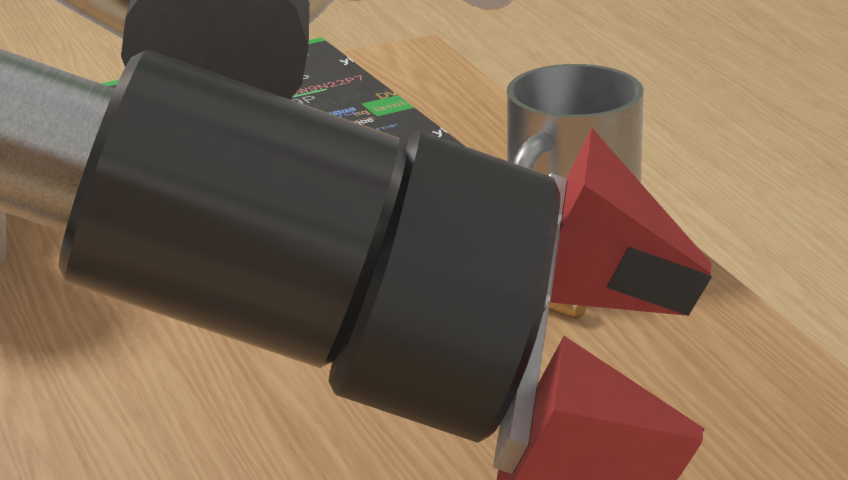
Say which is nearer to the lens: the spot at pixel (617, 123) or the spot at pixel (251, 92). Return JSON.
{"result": "spot at pixel (251, 92)"}

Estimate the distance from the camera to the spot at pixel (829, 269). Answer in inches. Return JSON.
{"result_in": 97.8}

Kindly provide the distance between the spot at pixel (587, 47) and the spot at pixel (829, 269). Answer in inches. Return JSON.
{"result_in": 34.0}

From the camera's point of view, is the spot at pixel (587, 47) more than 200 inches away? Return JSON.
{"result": false}

